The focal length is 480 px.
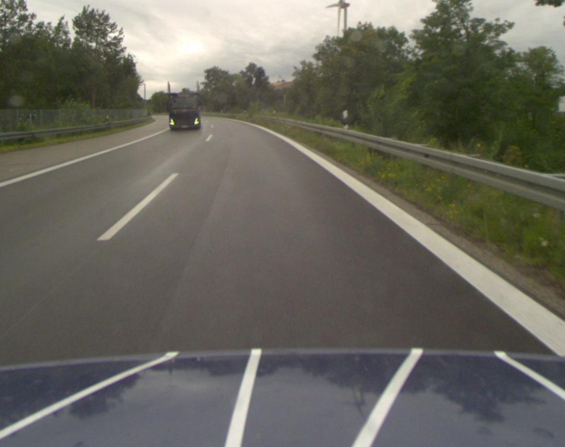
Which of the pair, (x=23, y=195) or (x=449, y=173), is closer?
(x=449, y=173)

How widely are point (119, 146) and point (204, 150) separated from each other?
6.44 metres

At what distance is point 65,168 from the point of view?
14.4 m

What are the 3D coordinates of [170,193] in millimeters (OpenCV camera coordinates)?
(-2277, -629, 9570)

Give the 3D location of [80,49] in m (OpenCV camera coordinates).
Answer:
(-18.03, -15.19, 39.13)

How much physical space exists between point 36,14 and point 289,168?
28140 millimetres

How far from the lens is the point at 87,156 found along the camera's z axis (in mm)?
17752

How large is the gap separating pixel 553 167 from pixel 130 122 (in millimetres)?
36718

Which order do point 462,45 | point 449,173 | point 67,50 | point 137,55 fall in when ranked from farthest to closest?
point 137,55 → point 67,50 → point 462,45 → point 449,173

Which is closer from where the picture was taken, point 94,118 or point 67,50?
point 94,118

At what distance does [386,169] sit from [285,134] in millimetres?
15975

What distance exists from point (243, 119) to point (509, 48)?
35284mm

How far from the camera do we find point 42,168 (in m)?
14.4

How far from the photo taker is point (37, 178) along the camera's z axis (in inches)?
489

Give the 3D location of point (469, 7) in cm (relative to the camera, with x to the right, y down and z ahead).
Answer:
(1167, -1333, 2805)

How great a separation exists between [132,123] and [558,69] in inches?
2122

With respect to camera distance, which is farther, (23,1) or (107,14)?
(107,14)

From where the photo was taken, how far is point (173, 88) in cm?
3809

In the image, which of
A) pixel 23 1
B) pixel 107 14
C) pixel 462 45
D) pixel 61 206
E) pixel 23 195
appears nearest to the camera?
pixel 61 206

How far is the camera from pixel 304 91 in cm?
7511

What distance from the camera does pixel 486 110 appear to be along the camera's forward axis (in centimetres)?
2727

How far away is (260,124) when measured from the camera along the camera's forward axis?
3900 centimetres

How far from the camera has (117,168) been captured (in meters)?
13.7
